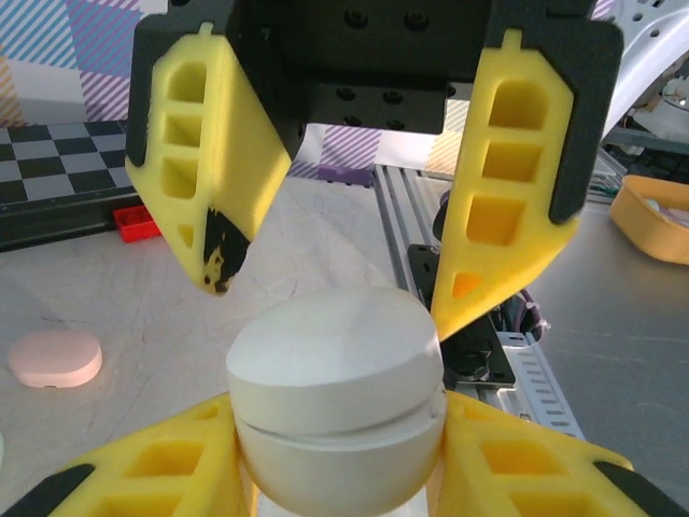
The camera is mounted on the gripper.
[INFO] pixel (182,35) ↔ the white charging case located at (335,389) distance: 91 mm
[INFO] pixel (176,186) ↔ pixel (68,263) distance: 374 mm
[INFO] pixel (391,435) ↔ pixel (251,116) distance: 89 mm
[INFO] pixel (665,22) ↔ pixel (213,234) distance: 369 mm
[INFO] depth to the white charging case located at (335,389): 60 mm
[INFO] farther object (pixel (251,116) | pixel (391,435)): Pixel (251,116)
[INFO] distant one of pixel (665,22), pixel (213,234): Pixel (665,22)
